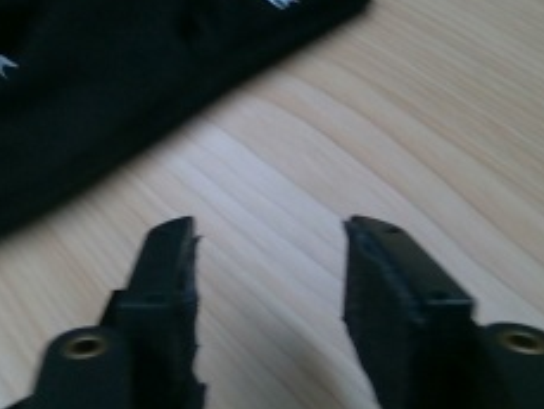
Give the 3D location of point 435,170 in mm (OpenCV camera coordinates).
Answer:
(47, -10, 153)

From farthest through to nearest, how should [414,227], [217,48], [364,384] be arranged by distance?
[217,48] > [414,227] > [364,384]

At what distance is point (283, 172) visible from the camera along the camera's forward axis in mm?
148

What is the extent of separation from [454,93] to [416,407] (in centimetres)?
12.0

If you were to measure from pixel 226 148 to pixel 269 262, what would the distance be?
0.125ft

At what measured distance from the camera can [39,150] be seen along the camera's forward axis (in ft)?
0.460

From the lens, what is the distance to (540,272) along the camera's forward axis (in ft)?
0.453

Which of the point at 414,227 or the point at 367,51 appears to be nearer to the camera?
the point at 414,227

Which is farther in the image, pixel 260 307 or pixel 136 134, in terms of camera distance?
pixel 136 134

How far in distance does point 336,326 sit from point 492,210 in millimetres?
57

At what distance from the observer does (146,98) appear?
153 millimetres

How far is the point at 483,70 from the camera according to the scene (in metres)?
0.175

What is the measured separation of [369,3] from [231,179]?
8.9 centimetres

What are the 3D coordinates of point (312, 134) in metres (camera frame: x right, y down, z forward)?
(0.012, -0.021, 0.156)

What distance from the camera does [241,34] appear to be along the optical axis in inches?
6.65

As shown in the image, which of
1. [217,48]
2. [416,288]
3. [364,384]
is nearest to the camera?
[416,288]

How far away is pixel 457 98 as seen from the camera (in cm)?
16.7

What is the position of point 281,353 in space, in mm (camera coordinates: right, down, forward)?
(2, 35, 122)

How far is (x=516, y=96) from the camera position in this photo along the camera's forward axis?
170 millimetres

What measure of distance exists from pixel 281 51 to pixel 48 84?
0.075 metres

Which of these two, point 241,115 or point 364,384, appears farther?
point 241,115

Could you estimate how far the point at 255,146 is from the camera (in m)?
0.153

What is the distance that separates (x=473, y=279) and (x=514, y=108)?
0.062m
